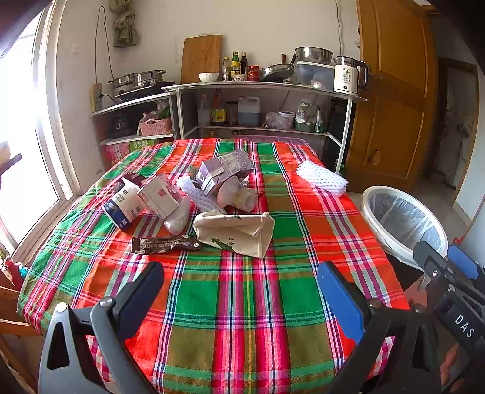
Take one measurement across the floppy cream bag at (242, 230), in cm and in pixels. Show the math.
True size ≈ 9.6 cm
Edge pixels: (194, 220), (272, 237)
Size in pixels = sqrt((272 - 194)^2 + (237 - 220)^2) = 80 px
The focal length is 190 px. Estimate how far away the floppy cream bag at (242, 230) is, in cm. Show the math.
Distance = focal length * true size / size in pixels = 190 * 9.6 / 80 = 22.8 cm
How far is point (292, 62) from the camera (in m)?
1.011
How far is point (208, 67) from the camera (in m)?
1.059
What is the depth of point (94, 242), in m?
0.221
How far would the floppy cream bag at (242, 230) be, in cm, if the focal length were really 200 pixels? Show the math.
Distance = focal length * true size / size in pixels = 200 * 9.6 / 80 = 24.0 cm
